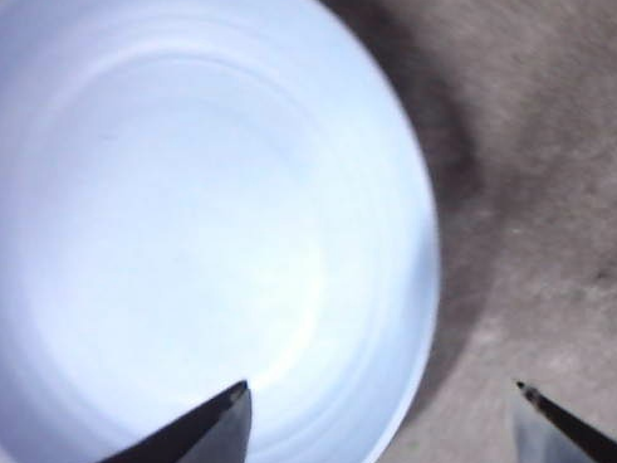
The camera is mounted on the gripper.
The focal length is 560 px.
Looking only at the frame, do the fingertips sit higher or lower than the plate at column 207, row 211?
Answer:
lower
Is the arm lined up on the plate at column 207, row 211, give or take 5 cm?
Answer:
no
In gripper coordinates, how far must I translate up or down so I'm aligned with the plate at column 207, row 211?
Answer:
up by 24 mm
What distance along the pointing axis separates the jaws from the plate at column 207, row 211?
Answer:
~82 mm
